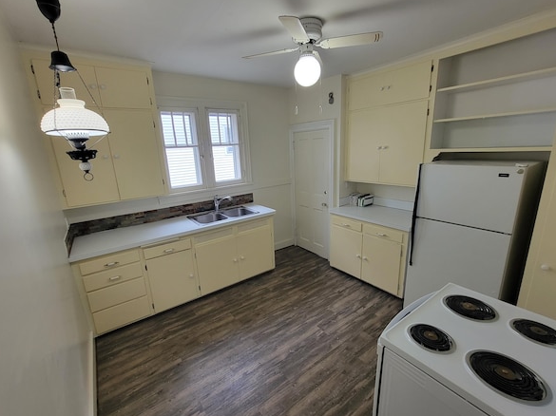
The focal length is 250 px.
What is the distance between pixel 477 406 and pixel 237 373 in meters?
1.60

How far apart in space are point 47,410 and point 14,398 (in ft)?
1.06

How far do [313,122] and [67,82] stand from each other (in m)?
2.75

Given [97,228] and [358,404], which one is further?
[97,228]

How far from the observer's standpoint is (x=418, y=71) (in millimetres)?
2542

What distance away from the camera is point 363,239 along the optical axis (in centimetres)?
299

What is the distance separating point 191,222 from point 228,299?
39.5 inches

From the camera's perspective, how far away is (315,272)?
3442 mm

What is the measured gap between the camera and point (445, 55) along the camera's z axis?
7.71 ft

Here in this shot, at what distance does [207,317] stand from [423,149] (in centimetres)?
287

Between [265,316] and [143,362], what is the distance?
1.16 meters

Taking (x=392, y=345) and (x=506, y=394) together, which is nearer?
(x=506, y=394)

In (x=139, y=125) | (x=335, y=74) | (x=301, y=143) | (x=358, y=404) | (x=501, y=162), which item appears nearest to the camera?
(x=358, y=404)

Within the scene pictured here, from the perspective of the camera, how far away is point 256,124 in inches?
142

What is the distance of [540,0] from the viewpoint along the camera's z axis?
5.46ft

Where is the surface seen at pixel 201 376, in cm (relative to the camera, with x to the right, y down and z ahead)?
(-61, 133, 192)

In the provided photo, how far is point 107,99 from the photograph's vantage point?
2.27m

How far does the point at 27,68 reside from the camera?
6.20 feet

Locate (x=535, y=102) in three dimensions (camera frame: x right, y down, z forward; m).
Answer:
(2.14, -0.88, 2.14)

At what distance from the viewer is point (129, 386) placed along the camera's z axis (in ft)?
6.06

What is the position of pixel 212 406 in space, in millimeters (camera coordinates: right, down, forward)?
(-458, 1380, 1693)

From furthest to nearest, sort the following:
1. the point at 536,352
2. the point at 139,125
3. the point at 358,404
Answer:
the point at 139,125, the point at 358,404, the point at 536,352

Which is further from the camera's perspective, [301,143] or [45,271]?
[301,143]
